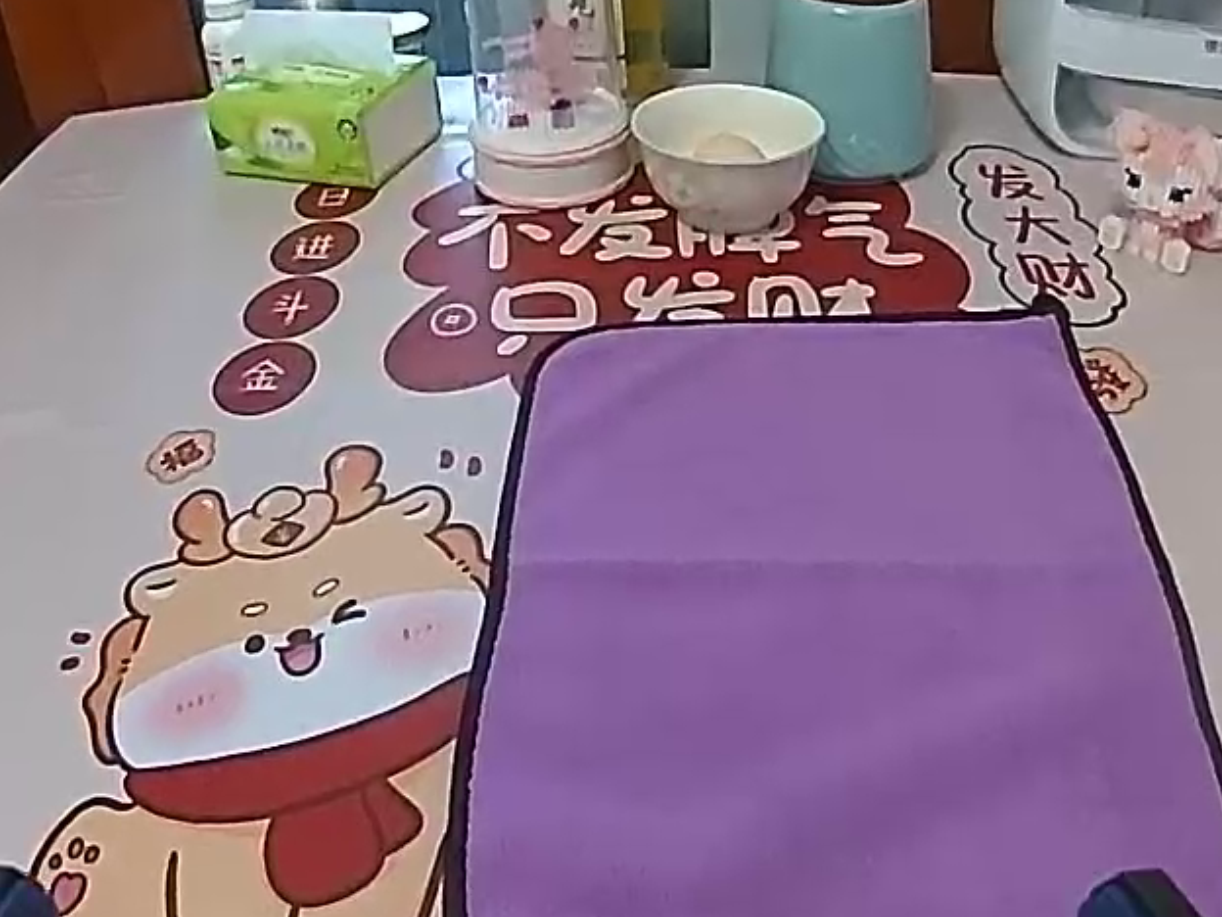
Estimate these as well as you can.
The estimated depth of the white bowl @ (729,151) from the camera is 69.2 centimetres.
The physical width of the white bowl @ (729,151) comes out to 9.5 centimetres.
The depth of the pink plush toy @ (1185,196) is 62.8 centimetres.
